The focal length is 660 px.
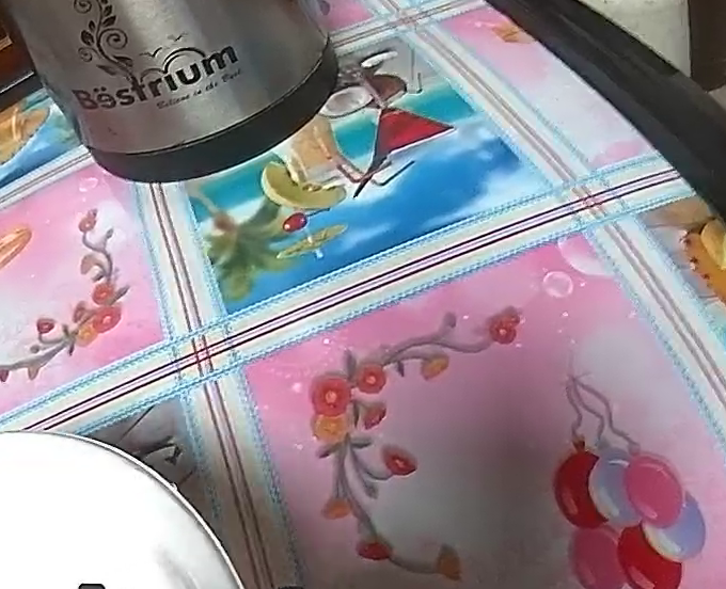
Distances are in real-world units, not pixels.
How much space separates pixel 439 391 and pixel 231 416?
0.209 ft

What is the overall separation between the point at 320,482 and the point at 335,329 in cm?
5.1

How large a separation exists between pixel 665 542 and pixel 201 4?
221 mm

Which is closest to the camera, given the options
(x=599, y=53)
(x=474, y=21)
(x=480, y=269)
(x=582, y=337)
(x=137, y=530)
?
(x=137, y=530)

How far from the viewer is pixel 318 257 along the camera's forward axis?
9.00 inches

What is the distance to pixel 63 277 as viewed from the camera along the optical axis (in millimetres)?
250

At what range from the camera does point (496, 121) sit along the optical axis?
0.257 m

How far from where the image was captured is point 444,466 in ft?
0.574

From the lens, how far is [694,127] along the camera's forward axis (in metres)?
0.236

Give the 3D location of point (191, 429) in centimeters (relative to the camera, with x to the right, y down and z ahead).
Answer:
(-5.3, 4.1, 19.5)

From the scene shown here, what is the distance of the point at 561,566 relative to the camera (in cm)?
15.3

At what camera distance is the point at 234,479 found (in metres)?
0.183

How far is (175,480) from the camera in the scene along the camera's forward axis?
0.186 meters

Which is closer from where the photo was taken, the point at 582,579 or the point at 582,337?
the point at 582,579

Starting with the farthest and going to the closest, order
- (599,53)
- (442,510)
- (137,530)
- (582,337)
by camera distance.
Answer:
(599,53), (582,337), (442,510), (137,530)

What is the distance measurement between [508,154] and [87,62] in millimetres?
157

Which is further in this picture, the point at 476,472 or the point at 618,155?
the point at 618,155

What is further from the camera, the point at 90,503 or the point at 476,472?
the point at 476,472

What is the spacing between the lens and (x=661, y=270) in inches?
7.97

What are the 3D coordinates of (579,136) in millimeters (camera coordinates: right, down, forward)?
(86, -64, 245)

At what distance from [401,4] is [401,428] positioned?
23.7 cm

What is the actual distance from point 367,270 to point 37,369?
0.414 ft

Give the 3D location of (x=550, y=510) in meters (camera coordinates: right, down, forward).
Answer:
(0.051, 0.053, 0.163)
